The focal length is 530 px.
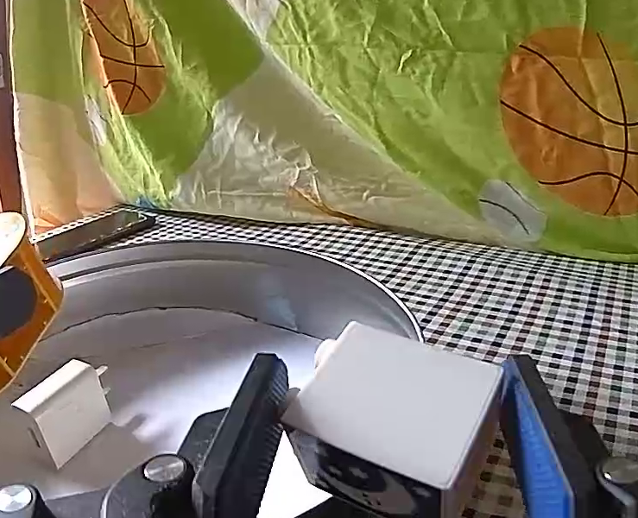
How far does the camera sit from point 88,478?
0.223 meters

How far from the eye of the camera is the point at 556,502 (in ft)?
0.234

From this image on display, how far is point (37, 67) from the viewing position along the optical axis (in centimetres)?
63.3

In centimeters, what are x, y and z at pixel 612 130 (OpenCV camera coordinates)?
(23.5, -10.3, 37.2)

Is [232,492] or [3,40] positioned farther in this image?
[3,40]

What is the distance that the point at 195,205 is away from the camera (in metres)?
0.592

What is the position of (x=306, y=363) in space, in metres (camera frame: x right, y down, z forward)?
(-0.008, 0.062, 0.314)

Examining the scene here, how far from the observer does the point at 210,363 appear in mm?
321

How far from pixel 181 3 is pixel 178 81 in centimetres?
8.8

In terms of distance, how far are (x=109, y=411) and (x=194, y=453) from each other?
0.669 feet

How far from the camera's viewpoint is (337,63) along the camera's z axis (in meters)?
0.466

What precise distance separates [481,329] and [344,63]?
0.883 feet

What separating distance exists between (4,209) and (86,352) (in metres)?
0.564

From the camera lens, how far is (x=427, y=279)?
1.404 feet

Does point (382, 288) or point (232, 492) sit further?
point (382, 288)

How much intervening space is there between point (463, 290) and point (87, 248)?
382mm

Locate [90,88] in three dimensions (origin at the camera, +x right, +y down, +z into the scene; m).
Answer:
(-0.299, -0.211, 0.611)

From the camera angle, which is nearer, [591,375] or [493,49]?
[591,375]

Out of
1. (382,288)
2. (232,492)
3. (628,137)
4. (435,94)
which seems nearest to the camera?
(232,492)

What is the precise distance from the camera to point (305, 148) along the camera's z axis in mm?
529

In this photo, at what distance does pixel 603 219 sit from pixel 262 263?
0.291m

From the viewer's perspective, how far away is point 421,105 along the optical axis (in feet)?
1.459

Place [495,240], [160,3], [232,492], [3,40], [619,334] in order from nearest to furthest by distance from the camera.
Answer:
[232,492] → [619,334] → [495,240] → [160,3] → [3,40]
